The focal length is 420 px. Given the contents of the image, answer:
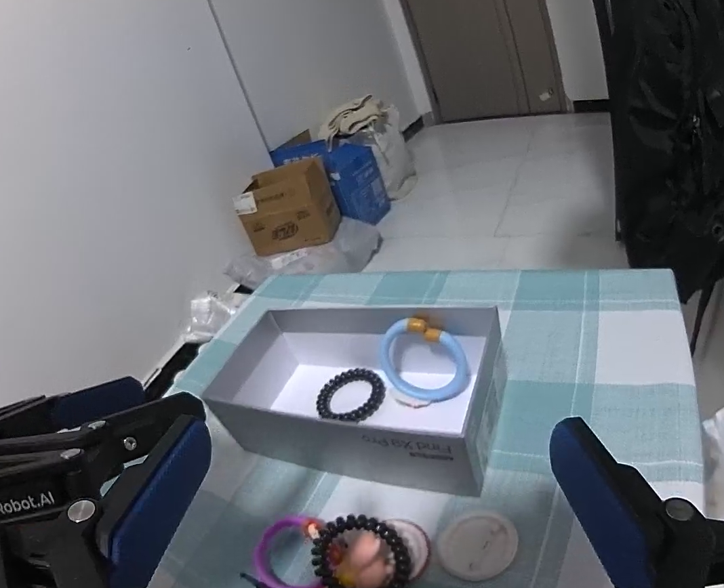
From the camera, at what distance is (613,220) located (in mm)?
1092

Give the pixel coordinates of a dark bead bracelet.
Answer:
(362,556)

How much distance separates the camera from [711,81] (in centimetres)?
25.5

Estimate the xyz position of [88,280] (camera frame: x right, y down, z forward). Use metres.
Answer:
(-0.696, -0.035, 0.897)

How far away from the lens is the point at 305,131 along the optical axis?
1.580 m

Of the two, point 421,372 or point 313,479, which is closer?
point 313,479

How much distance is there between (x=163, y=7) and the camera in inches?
37.36

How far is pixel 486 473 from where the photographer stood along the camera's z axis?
0.218 metres

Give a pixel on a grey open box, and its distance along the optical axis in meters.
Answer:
(371, 446), 0.208 meters

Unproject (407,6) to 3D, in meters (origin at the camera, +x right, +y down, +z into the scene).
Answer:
(0.247, -1.727, 2.066)

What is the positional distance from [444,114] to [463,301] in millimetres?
2409

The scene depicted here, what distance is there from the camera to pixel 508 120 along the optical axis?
215.4 centimetres

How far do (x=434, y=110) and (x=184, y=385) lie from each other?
2.499 m

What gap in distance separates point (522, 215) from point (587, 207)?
224mm

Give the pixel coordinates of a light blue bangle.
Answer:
[424,360]

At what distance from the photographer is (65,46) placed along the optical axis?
2.385ft

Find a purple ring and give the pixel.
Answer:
[278,556]

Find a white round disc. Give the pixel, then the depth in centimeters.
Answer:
(477, 544), 18.2 centimeters

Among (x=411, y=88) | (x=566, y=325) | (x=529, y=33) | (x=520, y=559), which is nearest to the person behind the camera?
(x=520, y=559)

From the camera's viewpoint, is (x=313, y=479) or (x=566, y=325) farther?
(x=566, y=325)

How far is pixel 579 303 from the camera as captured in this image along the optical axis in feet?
0.996

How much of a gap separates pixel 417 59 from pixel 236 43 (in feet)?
4.585

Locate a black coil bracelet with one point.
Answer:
(350, 393)
